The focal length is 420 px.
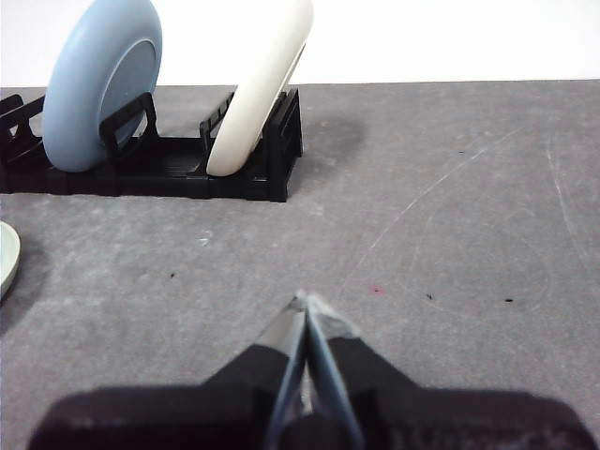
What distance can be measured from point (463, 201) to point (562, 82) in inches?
16.80

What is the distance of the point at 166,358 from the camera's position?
267mm

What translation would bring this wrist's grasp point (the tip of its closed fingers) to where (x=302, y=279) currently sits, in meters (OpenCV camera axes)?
(-0.004, 0.017, 0.188)

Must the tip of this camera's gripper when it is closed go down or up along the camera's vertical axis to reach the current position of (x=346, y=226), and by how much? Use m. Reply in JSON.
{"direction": "up", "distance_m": 0.024}

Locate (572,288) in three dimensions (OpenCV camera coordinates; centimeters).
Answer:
(18.5, 4.5, 29.7)

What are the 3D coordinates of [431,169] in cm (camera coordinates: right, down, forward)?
(13.4, -5.9, 45.6)

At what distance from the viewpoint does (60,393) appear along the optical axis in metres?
0.250

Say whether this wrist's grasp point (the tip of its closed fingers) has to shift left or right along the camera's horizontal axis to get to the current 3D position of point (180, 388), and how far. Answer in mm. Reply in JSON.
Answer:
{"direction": "left", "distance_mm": 17}

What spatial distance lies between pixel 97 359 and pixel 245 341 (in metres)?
0.093

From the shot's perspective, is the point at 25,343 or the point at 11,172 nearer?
the point at 25,343

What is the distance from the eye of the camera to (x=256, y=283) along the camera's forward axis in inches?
12.66

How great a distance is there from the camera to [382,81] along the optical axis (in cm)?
73.0

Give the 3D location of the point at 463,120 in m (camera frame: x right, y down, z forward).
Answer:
(0.208, -0.138, 0.566)

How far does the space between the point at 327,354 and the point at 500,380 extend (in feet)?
0.633

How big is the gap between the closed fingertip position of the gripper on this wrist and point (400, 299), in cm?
17.9

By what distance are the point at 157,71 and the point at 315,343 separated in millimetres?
477

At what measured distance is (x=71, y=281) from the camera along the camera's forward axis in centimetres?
33.4

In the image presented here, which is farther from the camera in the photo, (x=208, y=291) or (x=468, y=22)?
(x=468, y=22)

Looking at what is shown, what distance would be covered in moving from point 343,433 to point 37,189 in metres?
0.487

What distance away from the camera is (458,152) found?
0.487 metres

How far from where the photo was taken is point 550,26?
648 mm

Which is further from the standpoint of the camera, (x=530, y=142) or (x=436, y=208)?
(x=530, y=142)

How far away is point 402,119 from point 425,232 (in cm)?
27.0

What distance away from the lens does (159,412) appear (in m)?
0.053

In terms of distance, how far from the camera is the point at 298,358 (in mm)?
106

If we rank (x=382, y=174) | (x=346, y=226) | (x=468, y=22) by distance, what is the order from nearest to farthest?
(x=346, y=226) < (x=382, y=174) < (x=468, y=22)

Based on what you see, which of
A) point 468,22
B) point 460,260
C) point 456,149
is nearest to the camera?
point 460,260
